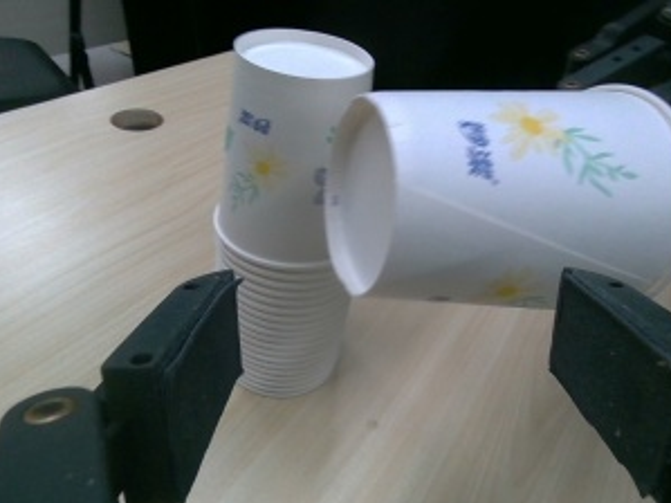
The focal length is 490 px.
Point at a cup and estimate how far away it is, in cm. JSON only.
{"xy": [526, 196], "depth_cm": 11.9}
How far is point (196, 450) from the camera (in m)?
0.08
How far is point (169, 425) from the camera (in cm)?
6.8
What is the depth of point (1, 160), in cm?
40.0
